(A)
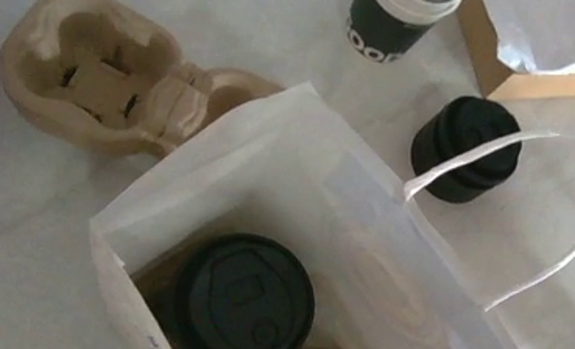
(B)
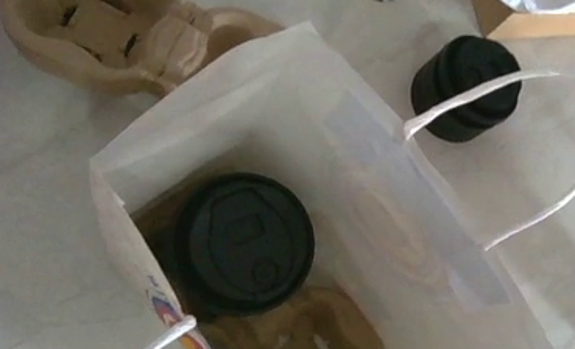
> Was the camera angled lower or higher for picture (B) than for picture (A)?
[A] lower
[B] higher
A
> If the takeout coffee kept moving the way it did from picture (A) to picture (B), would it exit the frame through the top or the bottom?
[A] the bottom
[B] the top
B
